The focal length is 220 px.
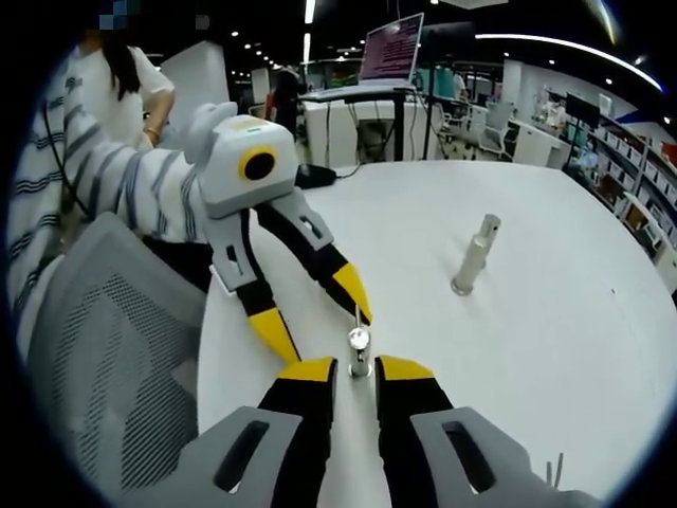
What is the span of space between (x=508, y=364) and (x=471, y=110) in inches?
147.92

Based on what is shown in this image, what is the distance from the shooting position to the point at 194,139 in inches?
4.20

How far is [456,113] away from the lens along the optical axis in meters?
2.429

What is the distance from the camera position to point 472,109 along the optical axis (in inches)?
98.56

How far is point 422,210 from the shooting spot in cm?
32.6

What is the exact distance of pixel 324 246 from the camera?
0.573 feet

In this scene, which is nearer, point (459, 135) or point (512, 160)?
point (459, 135)

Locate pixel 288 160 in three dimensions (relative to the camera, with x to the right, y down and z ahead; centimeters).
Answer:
(-4.3, -7.0, 14.3)

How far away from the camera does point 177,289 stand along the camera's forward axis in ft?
0.640

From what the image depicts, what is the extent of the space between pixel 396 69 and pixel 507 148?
10.561ft

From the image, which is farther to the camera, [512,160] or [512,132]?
[512,160]

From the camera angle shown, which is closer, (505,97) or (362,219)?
(362,219)

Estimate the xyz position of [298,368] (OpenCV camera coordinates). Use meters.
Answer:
(-0.023, 0.051, 0.093)

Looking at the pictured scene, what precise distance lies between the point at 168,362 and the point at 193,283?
103mm

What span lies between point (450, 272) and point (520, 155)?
344.5 cm

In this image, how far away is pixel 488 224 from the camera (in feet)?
0.654

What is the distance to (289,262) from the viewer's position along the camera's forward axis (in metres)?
0.256
